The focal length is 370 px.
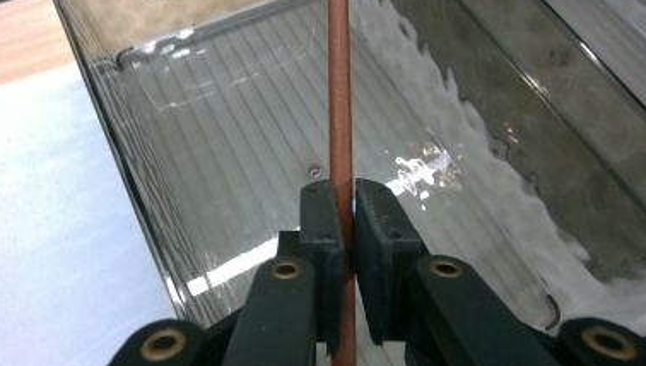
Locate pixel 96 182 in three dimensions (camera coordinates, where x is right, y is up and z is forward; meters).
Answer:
(-0.123, 0.000, 0.196)

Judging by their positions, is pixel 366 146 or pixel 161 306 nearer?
pixel 161 306

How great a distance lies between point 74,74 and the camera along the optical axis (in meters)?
0.221

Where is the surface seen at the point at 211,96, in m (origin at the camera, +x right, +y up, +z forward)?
(-0.067, 0.052, 0.220)

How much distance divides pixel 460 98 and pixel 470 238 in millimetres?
74

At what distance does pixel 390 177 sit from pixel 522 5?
10.2cm

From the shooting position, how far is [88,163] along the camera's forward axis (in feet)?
0.656

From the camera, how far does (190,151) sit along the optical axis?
205 millimetres

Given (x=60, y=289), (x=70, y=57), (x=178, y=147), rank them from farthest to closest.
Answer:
(x=70, y=57)
(x=178, y=147)
(x=60, y=289)

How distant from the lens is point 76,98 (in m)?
0.215

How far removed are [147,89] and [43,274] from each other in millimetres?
114

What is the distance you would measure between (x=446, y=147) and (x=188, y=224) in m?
0.148

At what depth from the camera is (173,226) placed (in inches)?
6.00

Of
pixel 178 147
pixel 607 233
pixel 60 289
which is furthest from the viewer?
pixel 178 147

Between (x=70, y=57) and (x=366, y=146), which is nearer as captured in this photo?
(x=366, y=146)

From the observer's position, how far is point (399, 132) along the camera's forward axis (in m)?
0.220

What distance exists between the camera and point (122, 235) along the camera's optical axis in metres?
0.186

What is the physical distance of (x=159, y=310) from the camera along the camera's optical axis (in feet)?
0.569

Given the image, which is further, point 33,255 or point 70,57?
point 70,57

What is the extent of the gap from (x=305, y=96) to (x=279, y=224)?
0.268 feet

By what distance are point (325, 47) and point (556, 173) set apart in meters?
0.154

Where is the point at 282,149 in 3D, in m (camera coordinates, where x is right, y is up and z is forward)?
(-0.023, 0.019, 0.210)

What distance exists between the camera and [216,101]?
0.219 m
